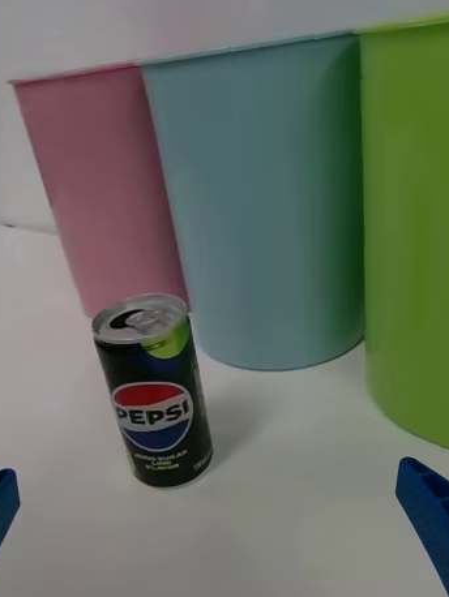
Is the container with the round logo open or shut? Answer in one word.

Open

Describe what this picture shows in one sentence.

An opened black Pepsi can stands on a white surface in front of pink, blue and green bins, with blue gripper tips at the edges of the view.

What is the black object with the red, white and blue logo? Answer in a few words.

A Pepsi can

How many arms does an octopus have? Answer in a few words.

Eight arms

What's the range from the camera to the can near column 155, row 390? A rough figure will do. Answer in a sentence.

The camera is 262 millimeters from the can near column 155, row 390.

